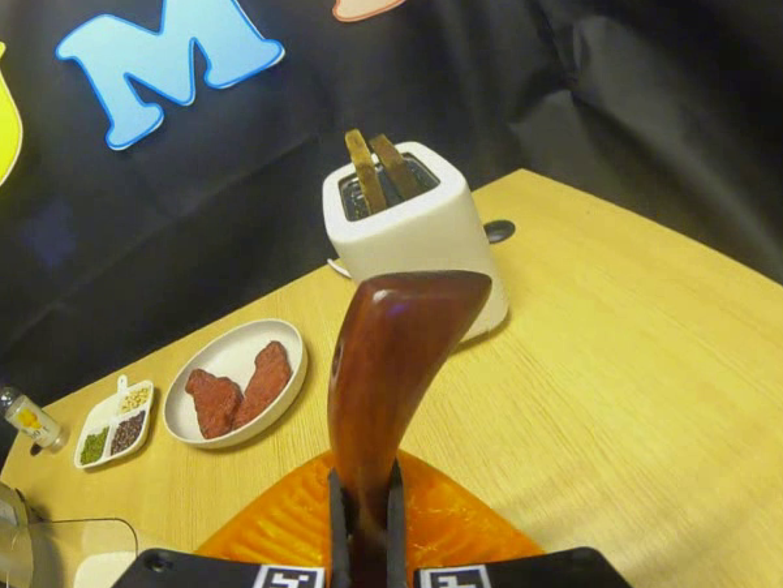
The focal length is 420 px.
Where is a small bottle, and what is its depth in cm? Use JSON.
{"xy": [26, 416], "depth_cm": 45.6}
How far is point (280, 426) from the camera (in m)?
0.391
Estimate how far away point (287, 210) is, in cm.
75.8
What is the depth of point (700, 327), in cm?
26.7
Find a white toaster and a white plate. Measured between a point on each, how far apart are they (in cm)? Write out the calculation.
White toaster: pixel (420, 237), depth ~ 31.7 cm
White plate: pixel (223, 357), depth ~ 52.4 cm
Gap across the image ~ 27.9 cm
Depth gap = 52.4 - 31.7 = 20.7 cm
Straight-line distance = sqrt(gap across the image**2 + depth gap**2) = sqrt(27.9**2 + 20.7**2) = 34.7 cm
